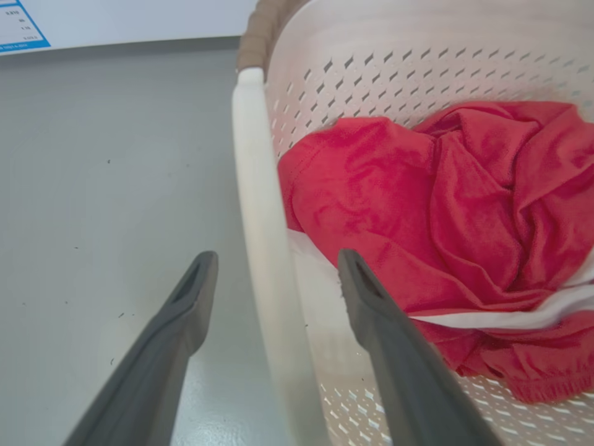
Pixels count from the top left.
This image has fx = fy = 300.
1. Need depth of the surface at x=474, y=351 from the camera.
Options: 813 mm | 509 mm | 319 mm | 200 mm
200 mm
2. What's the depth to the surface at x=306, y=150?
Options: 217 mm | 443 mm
217 mm
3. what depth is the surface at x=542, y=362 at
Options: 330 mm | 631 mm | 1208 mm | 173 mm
173 mm
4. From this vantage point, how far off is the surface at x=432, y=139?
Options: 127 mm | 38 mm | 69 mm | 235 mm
235 mm
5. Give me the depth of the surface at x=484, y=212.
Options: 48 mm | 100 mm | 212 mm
212 mm
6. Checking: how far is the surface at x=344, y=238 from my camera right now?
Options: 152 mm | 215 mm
215 mm
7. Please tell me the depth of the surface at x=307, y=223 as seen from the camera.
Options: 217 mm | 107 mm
217 mm
